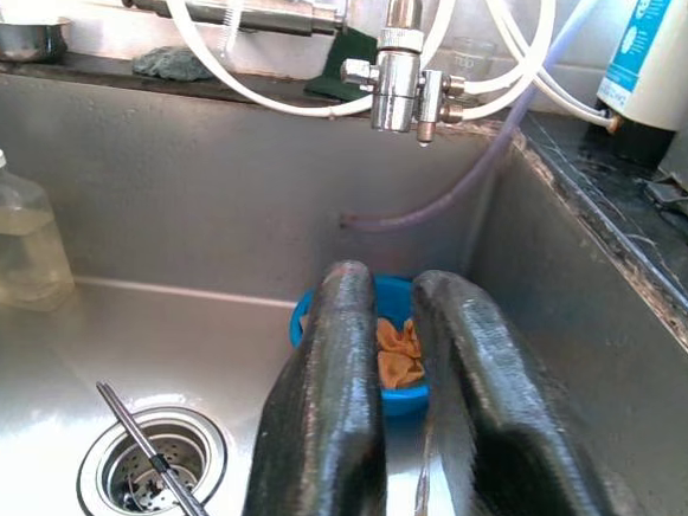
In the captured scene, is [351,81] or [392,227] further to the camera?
[392,227]

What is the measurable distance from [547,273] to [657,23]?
0.19m

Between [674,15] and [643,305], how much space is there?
220 millimetres

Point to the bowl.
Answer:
(296,328)

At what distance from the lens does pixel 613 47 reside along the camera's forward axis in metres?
0.40

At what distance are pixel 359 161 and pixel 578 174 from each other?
0.19 m

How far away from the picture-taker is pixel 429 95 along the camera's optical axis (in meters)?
0.26

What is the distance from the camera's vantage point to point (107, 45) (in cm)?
45.7

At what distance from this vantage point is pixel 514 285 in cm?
35.8

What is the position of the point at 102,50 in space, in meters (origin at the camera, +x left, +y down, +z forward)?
(0.238, -0.204, 0.459)

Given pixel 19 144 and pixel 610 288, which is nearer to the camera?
pixel 610 288

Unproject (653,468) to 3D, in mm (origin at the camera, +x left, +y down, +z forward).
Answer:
(-123, 84, 189)

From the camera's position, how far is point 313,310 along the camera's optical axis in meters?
0.08

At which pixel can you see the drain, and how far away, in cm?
(154, 472), 36.1 cm

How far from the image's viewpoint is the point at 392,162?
43.4cm

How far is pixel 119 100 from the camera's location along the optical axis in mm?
414

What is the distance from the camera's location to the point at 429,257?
18.89 inches

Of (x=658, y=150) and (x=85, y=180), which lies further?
(x=85, y=180)

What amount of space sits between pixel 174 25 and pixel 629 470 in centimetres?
47.9
